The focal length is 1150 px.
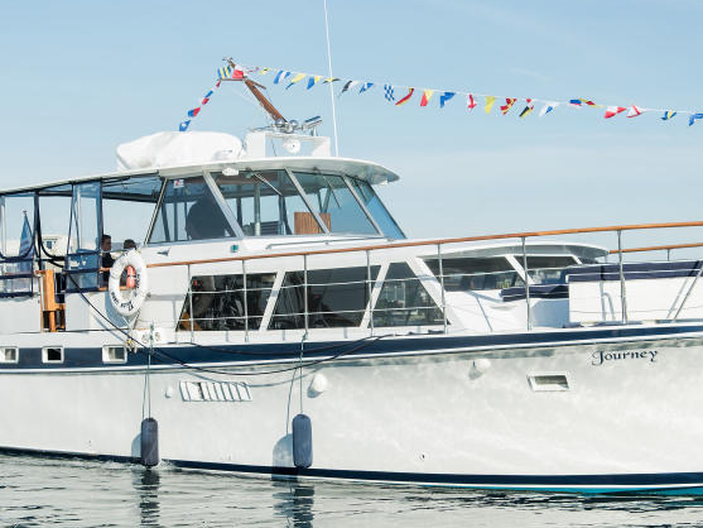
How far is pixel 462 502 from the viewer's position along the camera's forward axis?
12.8 metres

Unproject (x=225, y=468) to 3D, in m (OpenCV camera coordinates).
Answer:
(-1.65, 2.66, 14.84)

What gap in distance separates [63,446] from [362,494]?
219 inches

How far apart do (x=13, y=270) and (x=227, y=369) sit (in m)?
5.06

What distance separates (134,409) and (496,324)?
5.44 metres

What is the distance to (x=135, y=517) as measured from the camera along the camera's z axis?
12656mm

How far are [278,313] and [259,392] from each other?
1.01 m

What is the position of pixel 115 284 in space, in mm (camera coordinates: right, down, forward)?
(-3219, 287, 15606)

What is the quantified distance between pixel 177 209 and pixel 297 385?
347cm

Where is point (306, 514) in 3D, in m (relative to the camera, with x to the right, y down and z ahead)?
(-0.50, 2.75, 12.44)

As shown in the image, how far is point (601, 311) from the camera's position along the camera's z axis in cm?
1251

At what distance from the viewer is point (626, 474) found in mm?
12519

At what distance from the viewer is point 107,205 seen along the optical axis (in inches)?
646

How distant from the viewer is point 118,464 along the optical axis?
1596 cm

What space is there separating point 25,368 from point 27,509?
4.04 meters

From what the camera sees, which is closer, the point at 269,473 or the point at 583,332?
the point at 583,332

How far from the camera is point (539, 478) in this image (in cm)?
1279

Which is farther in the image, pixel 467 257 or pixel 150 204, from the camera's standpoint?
pixel 150 204

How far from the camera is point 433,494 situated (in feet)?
43.3

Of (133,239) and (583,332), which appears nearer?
(583,332)

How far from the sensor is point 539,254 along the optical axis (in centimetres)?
1388
